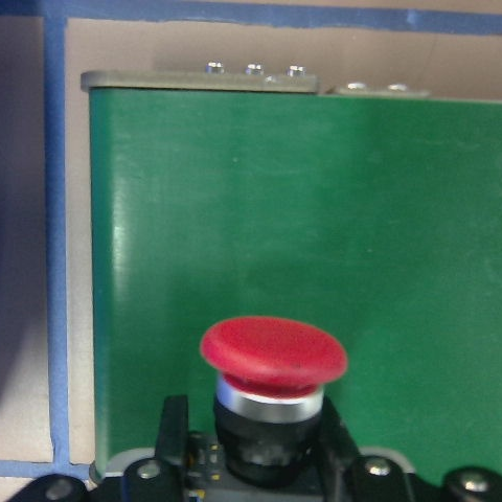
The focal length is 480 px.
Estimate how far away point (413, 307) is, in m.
0.182
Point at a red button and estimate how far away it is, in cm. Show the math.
Location: (270, 356)
Endpoints: (201, 345), (345, 369)
Size in the image = sqrt((345 - 201)**2 + (369 - 345)**2) = 146 px
Physical size ~ 4.3 cm
Distance from the camera = focal length * physical size / size in the image = 480 * 4.3 / 146 = 14.1 cm
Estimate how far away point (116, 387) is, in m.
0.185
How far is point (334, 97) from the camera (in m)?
0.167
